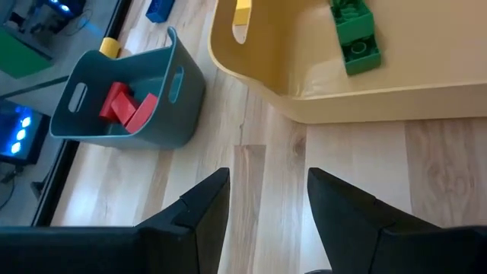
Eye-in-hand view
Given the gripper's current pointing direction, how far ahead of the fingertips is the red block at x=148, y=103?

Depth-wise, along the approach, the red block at x=148, y=103 lies in front of the fingers by 23.4 cm.

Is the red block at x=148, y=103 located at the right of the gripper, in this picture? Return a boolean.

false

